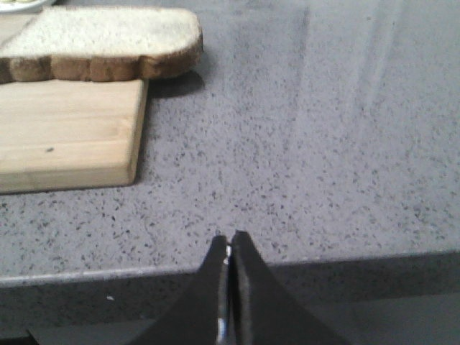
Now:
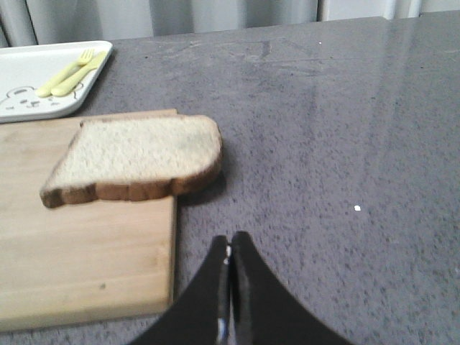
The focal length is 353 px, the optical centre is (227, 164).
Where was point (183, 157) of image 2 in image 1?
[156, 40]
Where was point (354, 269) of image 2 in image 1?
[343, 154]
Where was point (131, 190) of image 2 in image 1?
[92, 66]
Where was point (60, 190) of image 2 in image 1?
[8, 60]
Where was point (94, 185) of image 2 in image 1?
[49, 58]
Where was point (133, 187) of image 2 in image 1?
[94, 62]
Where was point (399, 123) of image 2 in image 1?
[396, 39]
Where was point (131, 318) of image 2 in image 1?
[83, 188]
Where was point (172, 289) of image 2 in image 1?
[135, 161]
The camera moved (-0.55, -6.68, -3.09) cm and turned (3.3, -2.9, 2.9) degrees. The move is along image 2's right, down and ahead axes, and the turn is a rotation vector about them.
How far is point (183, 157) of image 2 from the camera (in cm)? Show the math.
Match in image 1: (156, 40)
Lens distortion: small
With the camera's turn undone = (156, 40) rotated by (-3.3, 2.9, -2.9) degrees = (170, 67)
Shift in y = 67 - 157 = -90 px
Pixels from centre = 67 - 164 = -97 px
Depth = (focal length * move down - pixels from centre * move ahead) / shift = (353 * (-6.68) - (-97) * (-3.09)) / (-90) = (-2358.04 - 299.73) / (-90) = -2657.77 / (-90) = 29.5 cm
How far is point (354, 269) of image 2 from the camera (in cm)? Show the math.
Match in image 1: (343, 154)
Lens distortion: small
With the camera's turn undone = (343, 154) rotated by (-3.3, 2.9, -2.9) degrees = (363, 168)
Shift in y = 168 - 269 = -101 px
Pixels from centre = 168 - 164 = 4 px
Depth = (focal length * move down - pixels from centre * move ahead) / shift = (353 * (-6.68) - 4 * (-3.09)) / (-101) = (-2358.04 - (-12.36)) / (-101) = -2345.68 / (-101) = 23.2 cm
